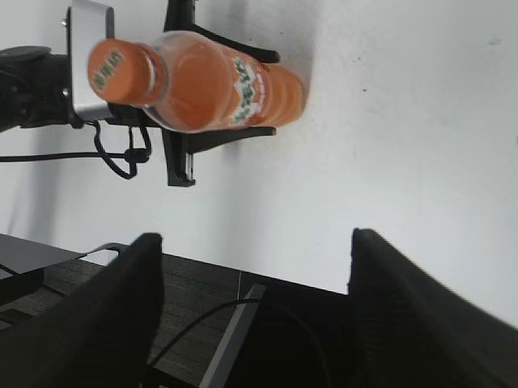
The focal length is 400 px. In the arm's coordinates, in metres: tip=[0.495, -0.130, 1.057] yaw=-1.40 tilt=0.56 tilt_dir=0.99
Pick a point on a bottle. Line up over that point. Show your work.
Bottle: pixel (193, 84)
Spot straight below the gripper: (374, 190)
Offset right in the picture ~ -0.074 m
Offset up in the picture ~ 0.073 m
Picture right, in the arm's axes = (cos(yaw), sin(yaw)) = (cos(-1.40), sin(-1.40)) = (0.170, -0.985)
Picture up, in the arm's axes = (-sin(yaw), cos(yaw)) = (0.985, 0.170)
Move = offset right * picture right + offset up * picture up = -0.074 * (0.170, -0.985) + 0.073 * (0.985, 0.170) = (0.059, 0.085) m
Goal = tip + move = (0.495, -0.130) + (0.059, 0.085) = (0.554, -0.045) m
Length of the move = sqrt(0.059**2 + 0.085**2) = 0.103 m
Lined up before the move (within 0.02 m)? 0.103 >= 0.02, so no
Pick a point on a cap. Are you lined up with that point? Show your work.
Cap: pixel (126, 74)
Spot straight below the gripper: (374, 190)
Offset right in the picture ~ -0.084 m
Offset up in the picture ~ 0.071 m
Picture right, in the arm's axes = (cos(yaw), sin(yaw)) = (cos(-1.40), sin(-1.40)) = (0.170, -0.985)
Picture up, in the arm's axes = (-sin(yaw), cos(yaw)) = (0.985, 0.170)
Move = offset right * picture right + offset up * picture up = -0.084 * (0.170, -0.985) + 0.071 * (0.985, 0.170) = (0.056, 0.095) m
Goal = tip + move = (0.495, -0.130) + (0.056, 0.095) = (0.551, -0.035) m
Length of the move = sqrt(0.056**2 + 0.095**2) = 0.110 m
Lined up (within 0.02 m)? 0.110 >= 0.02, so no
